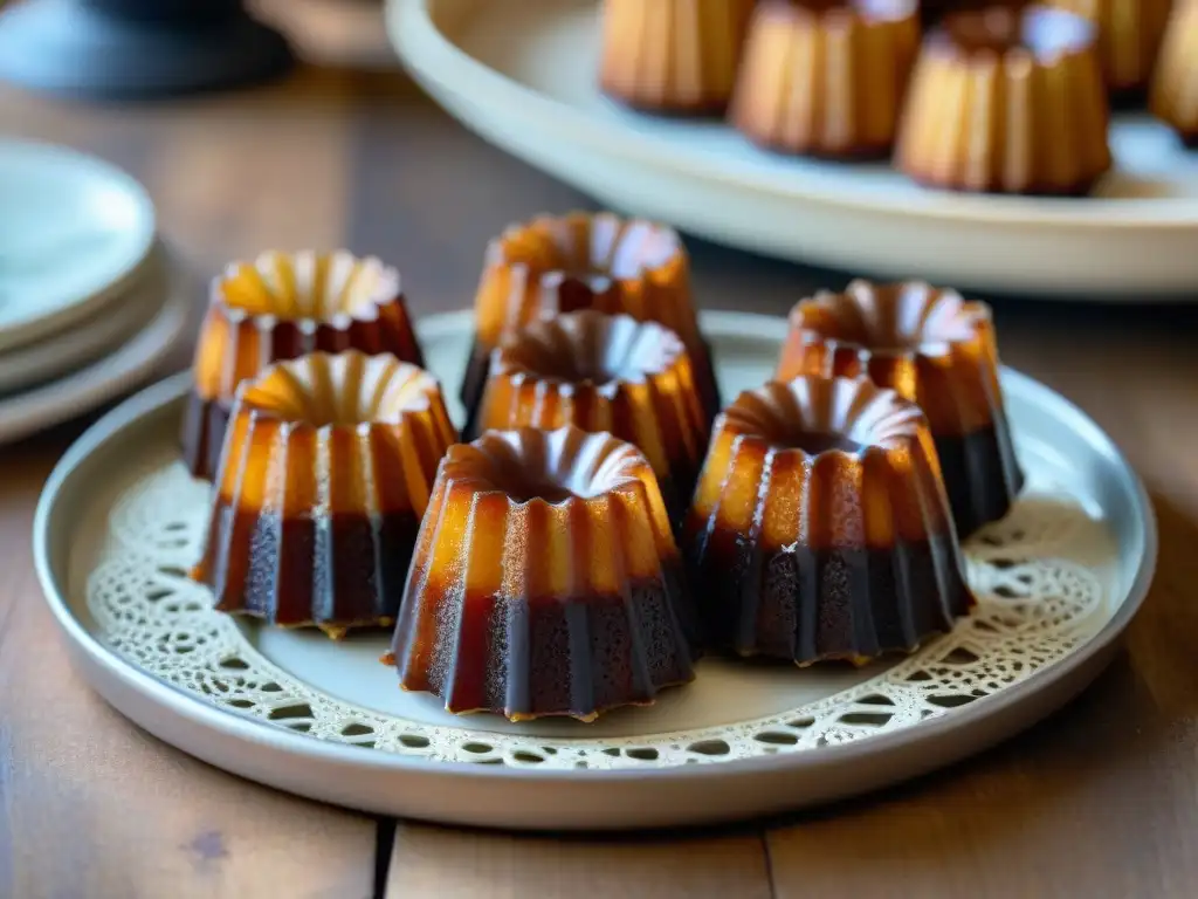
distance camera to the fluted pastry at (544, 581)	45.6 cm
viewer distance to the white lace doily at (921, 687)	47.4 cm
pixel (1045, 458) vs the white ceramic plate at (630, 750) closest	The white ceramic plate at (630, 750)
lens-to-pixel (825, 437) distance	49.8 cm
distance from camera to pixel (500, 746)	45.5 cm
pixel (935, 567) distance to camera	48.7 cm
